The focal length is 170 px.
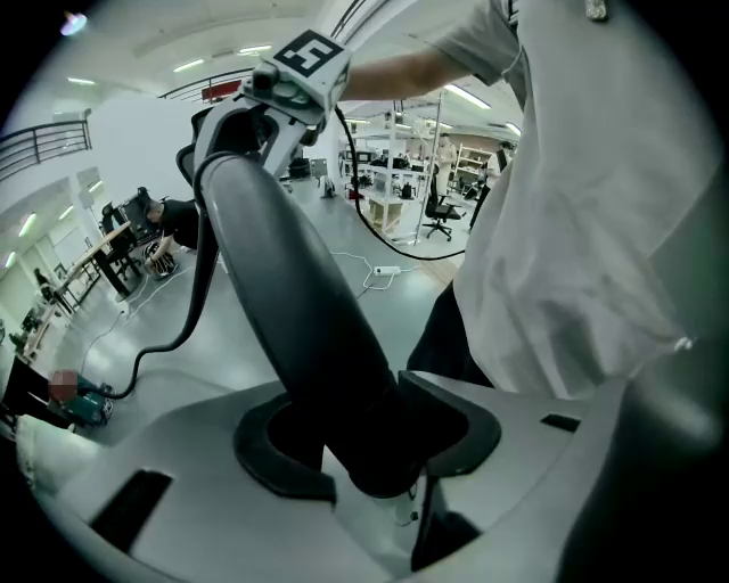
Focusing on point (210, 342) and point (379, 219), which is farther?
point (379, 219)

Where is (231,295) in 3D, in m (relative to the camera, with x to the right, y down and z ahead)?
(-1.132, 0.072, 1.248)

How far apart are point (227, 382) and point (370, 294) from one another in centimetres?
113.4

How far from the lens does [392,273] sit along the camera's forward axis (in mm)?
1507

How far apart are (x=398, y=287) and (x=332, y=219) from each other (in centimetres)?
166.9

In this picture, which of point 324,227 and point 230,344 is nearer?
point 230,344

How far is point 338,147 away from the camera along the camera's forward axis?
2827 millimetres

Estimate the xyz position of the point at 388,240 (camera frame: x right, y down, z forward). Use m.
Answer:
(0.289, -0.562, 2.030)

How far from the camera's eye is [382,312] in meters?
1.207

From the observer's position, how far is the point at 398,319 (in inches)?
45.94

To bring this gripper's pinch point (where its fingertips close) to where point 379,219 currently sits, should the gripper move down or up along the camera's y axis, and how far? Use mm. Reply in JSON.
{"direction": "up", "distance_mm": 1066}

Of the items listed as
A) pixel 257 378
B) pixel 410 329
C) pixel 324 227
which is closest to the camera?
pixel 257 378

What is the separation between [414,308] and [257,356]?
1103 millimetres

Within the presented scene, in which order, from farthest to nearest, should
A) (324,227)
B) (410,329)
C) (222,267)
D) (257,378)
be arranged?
(324,227) > (222,267) > (410,329) > (257,378)

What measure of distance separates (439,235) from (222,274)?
3.227 metres

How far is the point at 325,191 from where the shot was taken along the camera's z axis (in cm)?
328.2

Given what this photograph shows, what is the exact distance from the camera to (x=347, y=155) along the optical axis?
8.226 ft

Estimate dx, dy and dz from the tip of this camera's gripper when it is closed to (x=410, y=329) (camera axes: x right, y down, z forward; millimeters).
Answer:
(296, 232, 999)

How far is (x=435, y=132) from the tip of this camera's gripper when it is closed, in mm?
2436

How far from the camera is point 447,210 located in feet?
8.087

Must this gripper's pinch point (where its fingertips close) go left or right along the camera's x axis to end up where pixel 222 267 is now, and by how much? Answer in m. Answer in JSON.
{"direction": "left", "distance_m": 1.470}

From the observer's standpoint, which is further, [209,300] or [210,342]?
[209,300]

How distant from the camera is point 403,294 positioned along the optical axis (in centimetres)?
134.5

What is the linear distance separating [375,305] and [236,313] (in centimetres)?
106.1

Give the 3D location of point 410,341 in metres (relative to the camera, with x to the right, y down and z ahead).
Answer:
(0.289, 0.344, 1.046)

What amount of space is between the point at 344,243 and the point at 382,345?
4.255 feet

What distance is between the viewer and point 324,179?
317.1 cm
